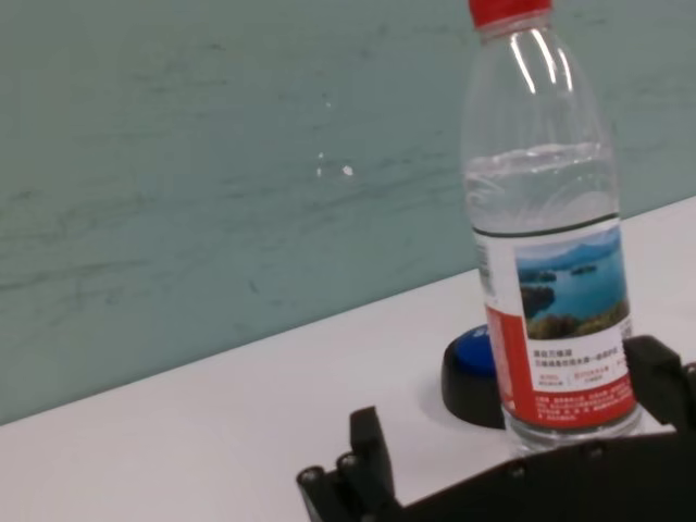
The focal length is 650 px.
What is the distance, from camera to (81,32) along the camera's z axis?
46.9 cm

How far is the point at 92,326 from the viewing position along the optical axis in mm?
513

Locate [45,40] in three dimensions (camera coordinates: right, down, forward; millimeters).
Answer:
(-217, -162, 460)

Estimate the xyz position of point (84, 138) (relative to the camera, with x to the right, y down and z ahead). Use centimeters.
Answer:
(-19.9, -9.9, 48.3)

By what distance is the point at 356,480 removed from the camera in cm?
15.1

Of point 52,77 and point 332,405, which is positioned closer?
point 332,405

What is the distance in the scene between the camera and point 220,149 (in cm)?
52.3

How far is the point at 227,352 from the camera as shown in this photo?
1.813 ft

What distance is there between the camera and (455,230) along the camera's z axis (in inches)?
24.64

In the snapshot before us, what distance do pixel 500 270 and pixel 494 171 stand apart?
4.2cm

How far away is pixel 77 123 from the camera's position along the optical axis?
0.48 metres

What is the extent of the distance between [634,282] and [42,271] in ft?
1.51

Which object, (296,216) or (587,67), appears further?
(587,67)

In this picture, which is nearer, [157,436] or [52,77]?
[157,436]

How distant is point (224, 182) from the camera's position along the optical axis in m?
0.53

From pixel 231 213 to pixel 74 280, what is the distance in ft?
0.42

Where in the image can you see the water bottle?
(555,240)

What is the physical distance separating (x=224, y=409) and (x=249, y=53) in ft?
0.90
